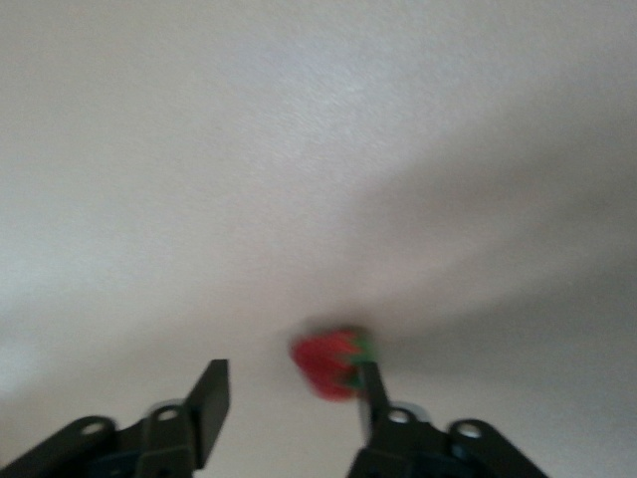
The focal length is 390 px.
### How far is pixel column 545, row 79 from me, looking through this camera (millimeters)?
In this image, the depth of pixel column 545, row 79 is roughly 136 mm.

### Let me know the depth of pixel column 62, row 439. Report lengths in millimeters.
The depth of pixel column 62, row 439 is 103 mm.

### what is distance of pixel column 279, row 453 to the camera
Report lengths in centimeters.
Relative to the camera, pixel column 279, row 453 sits at a depth of 22.0 cm.

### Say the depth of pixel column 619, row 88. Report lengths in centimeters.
Measured from the camera, pixel column 619, row 88 is 13.0 cm away.

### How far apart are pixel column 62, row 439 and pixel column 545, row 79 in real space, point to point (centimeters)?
The straight-line distance between pixel column 62, row 439 and pixel column 545, row 79 is 19.0 cm.

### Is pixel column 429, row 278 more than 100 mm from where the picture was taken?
Yes

